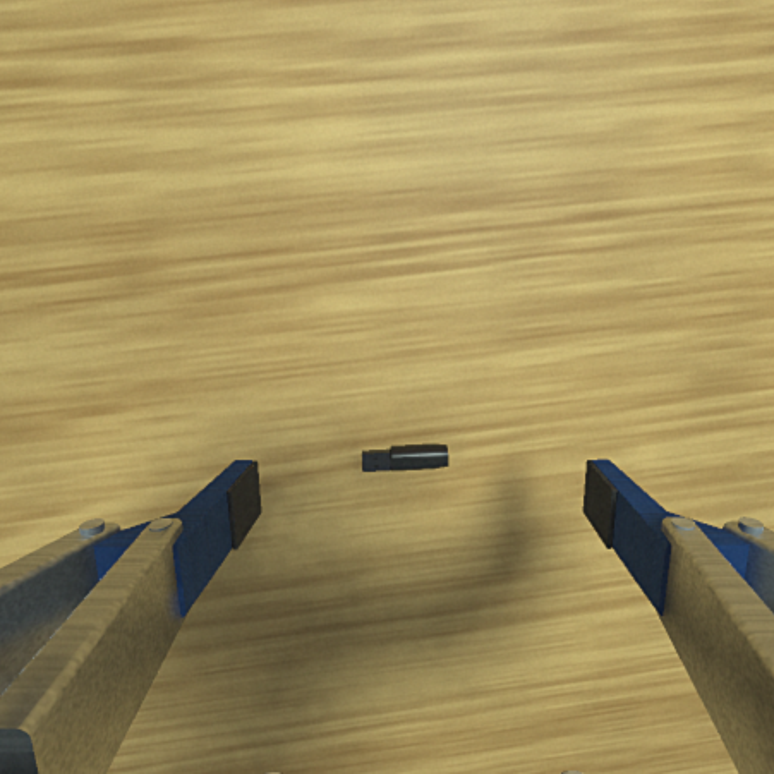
1. what correction lines the end effector up with the spot at (x=625, y=52)? horizontal and vertical
8.0 cm right, then 15.0 cm up
2. what correction lines the end effector up with the spot at (x=628, y=174)? horizontal and vertical
8.5 cm right, then 10.4 cm up
3. What's the straight-line gap from fingertip to the plug?
approx. 4.8 cm
4. Depth to the spot at (x=628, y=174), please.
approx. 18.8 cm
5. Measured only along the gripper's pointing direction, how far away from the fingertips is the spot at (x=625, y=52)?
approx. 6.7 cm
